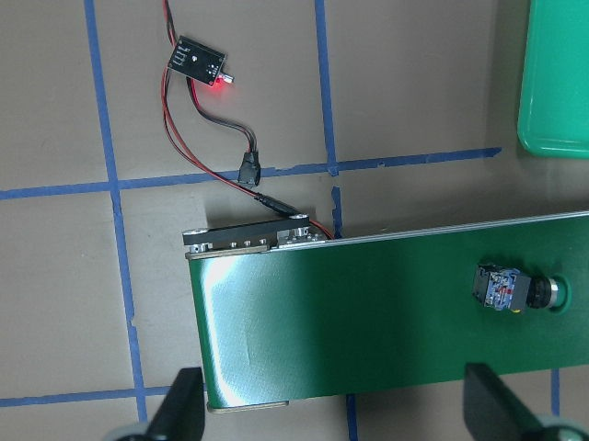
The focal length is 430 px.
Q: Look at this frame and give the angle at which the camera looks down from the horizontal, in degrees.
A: 84
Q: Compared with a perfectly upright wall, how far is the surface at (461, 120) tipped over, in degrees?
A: 90
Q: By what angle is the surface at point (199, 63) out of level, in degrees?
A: 6
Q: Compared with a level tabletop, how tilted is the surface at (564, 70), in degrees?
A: 1
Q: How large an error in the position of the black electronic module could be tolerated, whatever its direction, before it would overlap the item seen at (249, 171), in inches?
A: 3.0
